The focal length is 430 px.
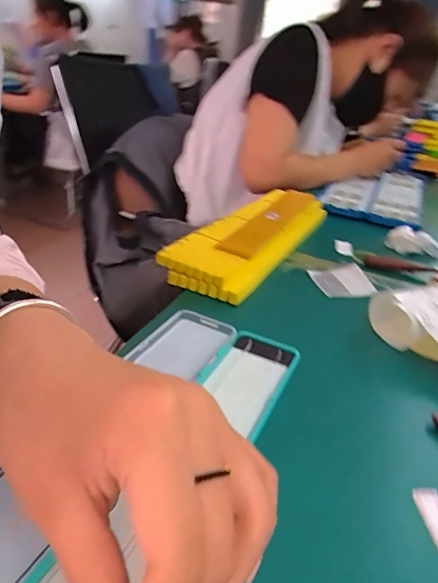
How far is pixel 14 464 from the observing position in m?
0.162

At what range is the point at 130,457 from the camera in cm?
12.7

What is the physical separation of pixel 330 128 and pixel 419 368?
0.871 metres

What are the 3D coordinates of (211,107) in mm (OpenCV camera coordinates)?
(-16, -382, 897)

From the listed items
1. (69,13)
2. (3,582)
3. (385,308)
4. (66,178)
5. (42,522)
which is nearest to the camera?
(42,522)

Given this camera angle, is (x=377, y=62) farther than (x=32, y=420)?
Yes

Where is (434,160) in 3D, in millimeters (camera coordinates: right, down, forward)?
(596, -364, 1197)

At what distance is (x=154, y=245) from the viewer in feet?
2.866

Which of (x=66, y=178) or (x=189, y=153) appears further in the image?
(x=66, y=178)

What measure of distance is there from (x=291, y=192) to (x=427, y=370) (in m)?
0.413

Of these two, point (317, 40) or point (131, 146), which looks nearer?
point (317, 40)

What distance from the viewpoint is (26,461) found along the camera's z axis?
158 mm

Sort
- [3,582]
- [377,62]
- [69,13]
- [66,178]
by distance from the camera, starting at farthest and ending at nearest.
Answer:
[66,178], [69,13], [377,62], [3,582]

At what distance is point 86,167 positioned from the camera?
37.58 inches

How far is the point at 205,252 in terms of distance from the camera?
45.9 cm

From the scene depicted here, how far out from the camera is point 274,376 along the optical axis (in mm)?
343

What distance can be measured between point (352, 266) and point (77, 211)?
2.214 metres

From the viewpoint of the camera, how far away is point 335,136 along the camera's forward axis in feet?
3.658

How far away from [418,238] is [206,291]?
354 millimetres

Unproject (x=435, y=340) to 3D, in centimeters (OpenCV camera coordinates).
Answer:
(18.0, 4.0, 35.7)

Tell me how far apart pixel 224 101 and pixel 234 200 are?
0.209m

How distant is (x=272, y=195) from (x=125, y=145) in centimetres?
40.9

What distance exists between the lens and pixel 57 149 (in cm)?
227.2
